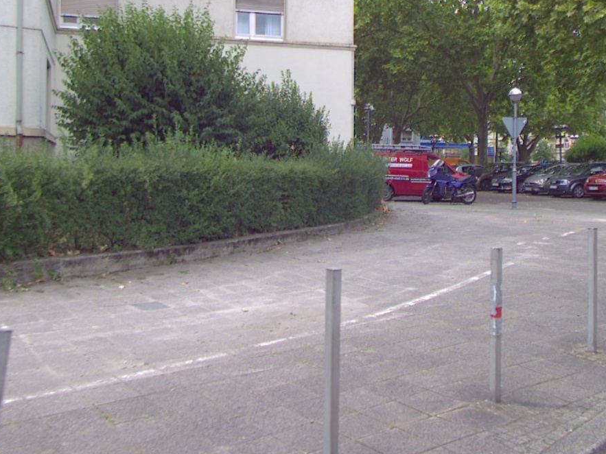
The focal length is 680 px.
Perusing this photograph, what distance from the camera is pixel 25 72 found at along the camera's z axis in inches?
530

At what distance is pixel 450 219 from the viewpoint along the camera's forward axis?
1443cm

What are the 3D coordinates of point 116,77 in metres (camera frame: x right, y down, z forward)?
(-3.09, -2.37, 10.98)

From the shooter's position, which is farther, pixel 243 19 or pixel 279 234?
pixel 243 19

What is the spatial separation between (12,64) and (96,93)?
3.84 metres

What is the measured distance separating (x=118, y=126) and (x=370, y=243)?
4373 mm

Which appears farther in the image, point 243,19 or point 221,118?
point 243,19

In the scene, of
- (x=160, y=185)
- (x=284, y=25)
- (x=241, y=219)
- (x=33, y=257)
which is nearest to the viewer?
(x=33, y=257)

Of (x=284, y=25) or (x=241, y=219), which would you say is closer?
(x=241, y=219)

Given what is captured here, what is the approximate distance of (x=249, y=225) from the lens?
10342 millimetres

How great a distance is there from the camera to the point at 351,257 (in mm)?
9282

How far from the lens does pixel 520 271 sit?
8.61m

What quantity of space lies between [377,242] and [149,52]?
15.0 feet

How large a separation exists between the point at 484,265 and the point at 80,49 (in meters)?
7.07

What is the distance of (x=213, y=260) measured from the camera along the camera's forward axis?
8.68 meters

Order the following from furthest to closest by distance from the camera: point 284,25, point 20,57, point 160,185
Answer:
point 284,25, point 20,57, point 160,185

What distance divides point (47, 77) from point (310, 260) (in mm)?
9495

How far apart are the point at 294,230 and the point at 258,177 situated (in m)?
1.17

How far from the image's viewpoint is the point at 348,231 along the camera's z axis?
11.9m

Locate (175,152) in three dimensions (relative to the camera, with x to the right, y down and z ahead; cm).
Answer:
(-168, -93, 881)

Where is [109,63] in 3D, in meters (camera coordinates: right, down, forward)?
(-3.13, -2.53, 10.70)

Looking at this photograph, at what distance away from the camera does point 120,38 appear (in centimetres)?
1103

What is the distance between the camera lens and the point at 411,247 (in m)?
10.3
